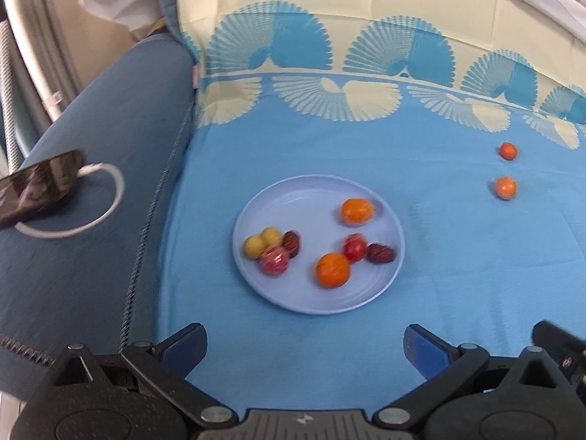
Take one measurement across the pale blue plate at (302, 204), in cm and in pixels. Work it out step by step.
Physical size ≈ 19.9 cm
Edges: (232, 244), (404, 244)
Size in pixels = 404 − 232 = 172 px
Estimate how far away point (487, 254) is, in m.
0.365
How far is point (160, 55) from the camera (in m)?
0.427
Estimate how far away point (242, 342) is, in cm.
29.6
